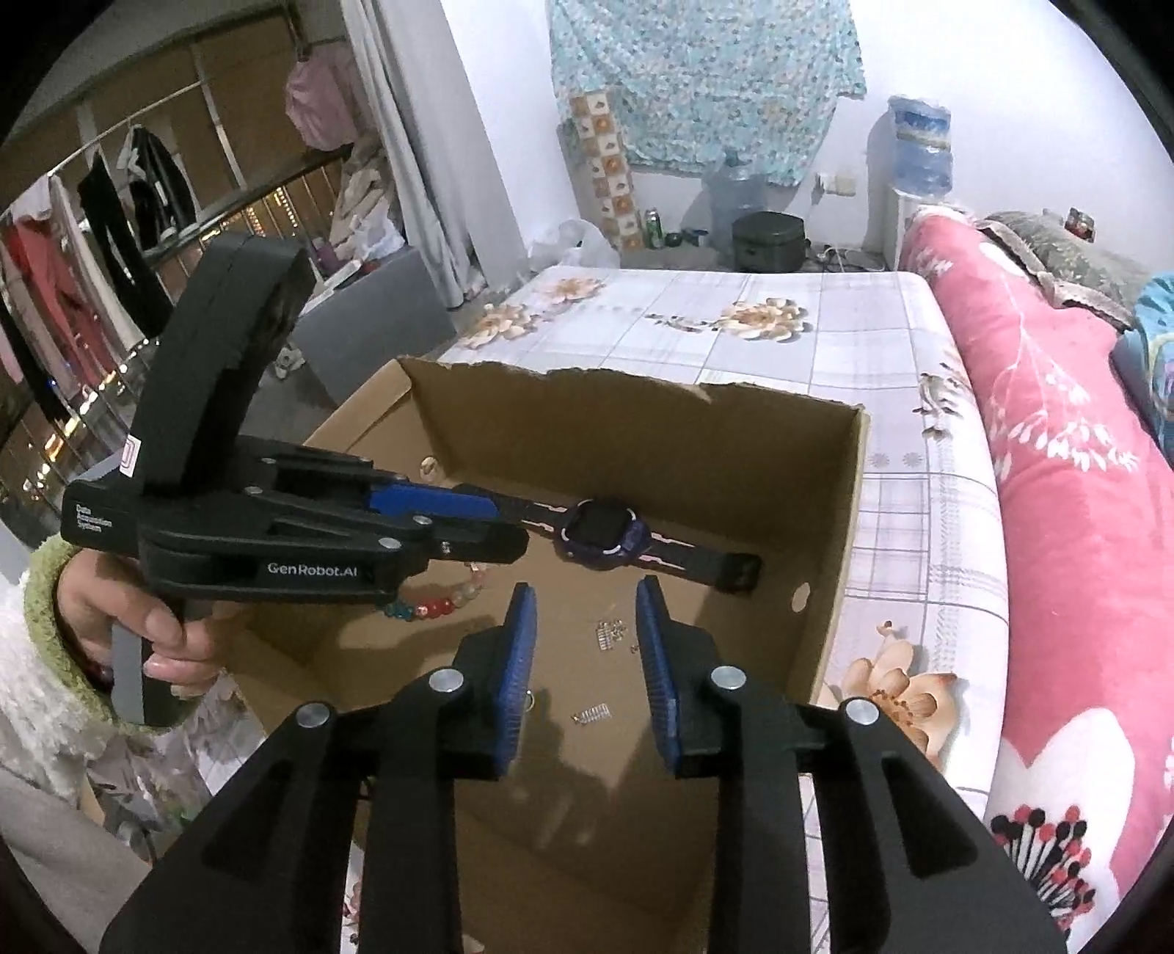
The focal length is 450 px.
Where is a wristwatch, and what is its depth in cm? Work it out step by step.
Location: (601, 534)
Endpoints: (599, 569), (612, 500)
Span in the image = √((612 - 599)² + (569 - 500)²) = 70 px
True span ≈ 4.6 cm
Depth = focal length · true span / span in the image = 450 · 4.6 / 70 = 29.6 cm
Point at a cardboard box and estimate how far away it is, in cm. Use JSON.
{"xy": [585, 853], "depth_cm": 16.6}
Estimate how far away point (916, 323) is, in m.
0.341
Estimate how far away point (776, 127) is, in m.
1.280
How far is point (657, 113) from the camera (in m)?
1.447
